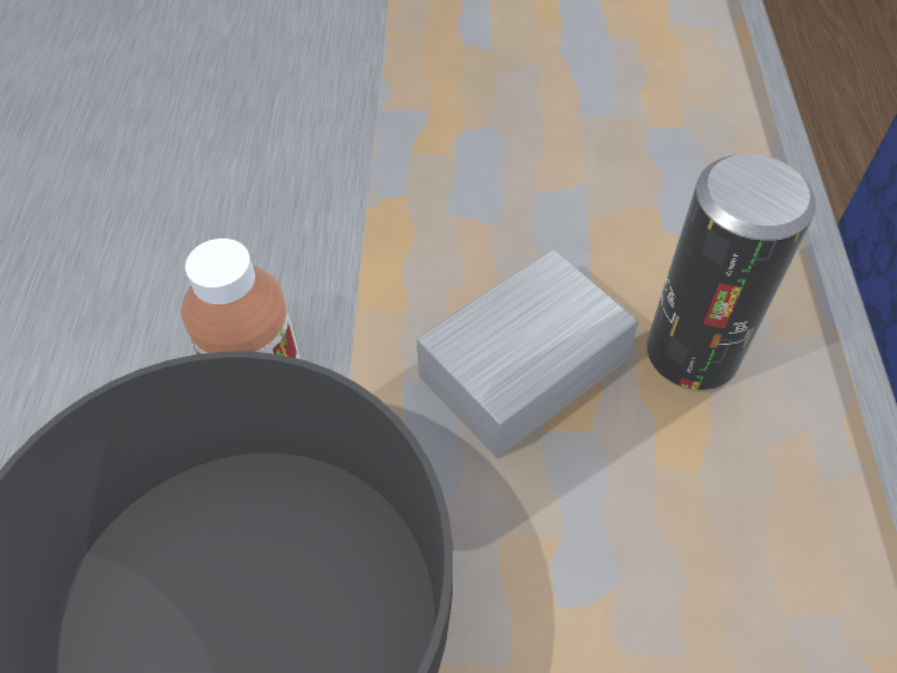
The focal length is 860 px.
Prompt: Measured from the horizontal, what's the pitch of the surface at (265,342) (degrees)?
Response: 89

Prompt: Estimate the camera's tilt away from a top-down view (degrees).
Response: 35

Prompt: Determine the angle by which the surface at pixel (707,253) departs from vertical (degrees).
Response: 0

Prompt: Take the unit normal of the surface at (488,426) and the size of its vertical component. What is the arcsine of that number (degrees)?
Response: 0

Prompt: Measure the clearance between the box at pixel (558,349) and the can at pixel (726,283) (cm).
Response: 1.1

